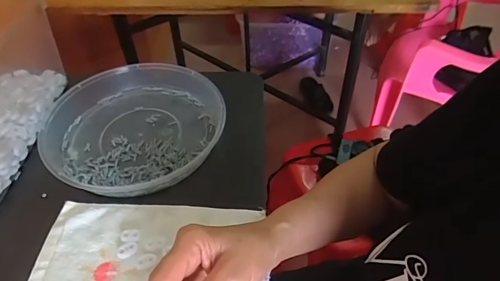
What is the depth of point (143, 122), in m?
0.49
